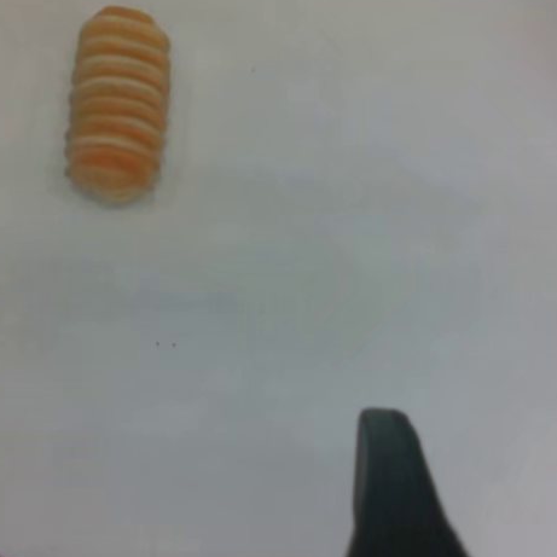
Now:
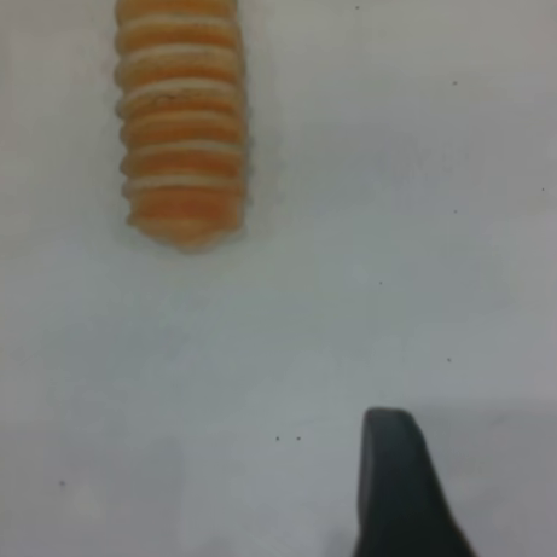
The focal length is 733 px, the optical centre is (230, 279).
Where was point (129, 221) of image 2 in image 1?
[66, 173]
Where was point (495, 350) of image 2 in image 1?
[325, 302]
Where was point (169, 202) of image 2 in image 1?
[103, 155]
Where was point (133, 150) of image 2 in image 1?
[78, 120]
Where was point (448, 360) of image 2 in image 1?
[292, 305]
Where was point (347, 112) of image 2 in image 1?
[239, 134]
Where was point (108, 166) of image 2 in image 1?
[52, 141]
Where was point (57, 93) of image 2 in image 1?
[20, 86]
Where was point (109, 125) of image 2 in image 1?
[58, 112]
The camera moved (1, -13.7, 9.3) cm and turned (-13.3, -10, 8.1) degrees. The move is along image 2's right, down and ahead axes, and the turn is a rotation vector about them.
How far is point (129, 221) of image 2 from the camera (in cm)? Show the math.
In image 1: (66, 173)
Lens distortion: small
Corrected for the turn = (66, 173) rotated by (13.3, 10, -8.1) degrees = (165, 12)
Disparity in y = 12 - 221 = -209 px
Pixels from centre = 12 - 279 = -267 px
Depth = (focal length * move down - pixels from centre * move ahead) / disparity = (733 * (-13.7) - (-267) * 9.3) / (-209) = (-10042.1 - (-2483.1)) / (-209) = -7559 / (-209) = 36.2 cm
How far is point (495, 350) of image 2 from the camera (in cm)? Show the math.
In image 1: (325, 302)
Lens distortion: small
Corrected for the turn = (325, 302) rotated by (13.3, 10, -8.1) degrees = (453, 103)
Disparity in y = 103 - 350 = -247 px
Pixels from centre = 103 - 279 = -176 px
Depth = (focal length * move down - pixels from centre * move ahead) / disparity = (733 * (-13.7) - (-176) * 9.3) / (-247) = (-10042.1 - (-1636.8)) / (-247) = -8405.3 / (-247) = 34.0 cm
